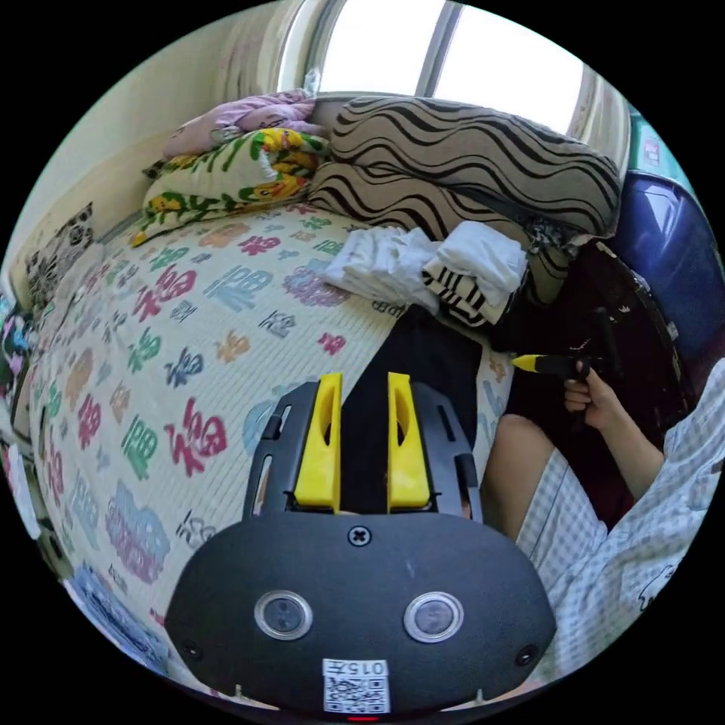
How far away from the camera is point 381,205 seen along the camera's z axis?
0.574m

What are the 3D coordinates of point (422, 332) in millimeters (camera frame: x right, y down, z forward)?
(96, -63, 348)

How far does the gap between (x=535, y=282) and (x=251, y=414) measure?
785mm

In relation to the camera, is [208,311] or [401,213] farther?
[401,213]

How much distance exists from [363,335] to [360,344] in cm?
2.1

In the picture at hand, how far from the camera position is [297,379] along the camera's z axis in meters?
0.316

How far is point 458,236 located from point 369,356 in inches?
11.21

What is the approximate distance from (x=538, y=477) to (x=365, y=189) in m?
0.879

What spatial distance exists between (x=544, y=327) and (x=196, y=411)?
0.856 metres

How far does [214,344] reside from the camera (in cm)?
31.7

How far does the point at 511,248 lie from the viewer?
0.321m

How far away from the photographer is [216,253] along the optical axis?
0.452 m

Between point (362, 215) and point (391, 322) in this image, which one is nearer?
point (391, 322)

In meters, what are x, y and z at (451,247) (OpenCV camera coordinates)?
(0.150, -0.215, 0.319)

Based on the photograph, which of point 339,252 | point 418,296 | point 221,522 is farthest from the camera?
point 339,252

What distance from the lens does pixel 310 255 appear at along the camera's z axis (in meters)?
0.487

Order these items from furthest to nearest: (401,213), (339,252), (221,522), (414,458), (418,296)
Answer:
(401,213)
(339,252)
(418,296)
(221,522)
(414,458)

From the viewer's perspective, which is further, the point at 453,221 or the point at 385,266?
the point at 453,221

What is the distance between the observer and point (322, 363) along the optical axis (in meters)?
0.337

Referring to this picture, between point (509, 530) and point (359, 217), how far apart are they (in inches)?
36.18

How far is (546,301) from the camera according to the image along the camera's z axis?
1.658 feet

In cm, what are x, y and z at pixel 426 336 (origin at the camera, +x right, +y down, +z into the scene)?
(10.2, -5.6, 34.6)

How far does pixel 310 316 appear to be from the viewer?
0.380 metres
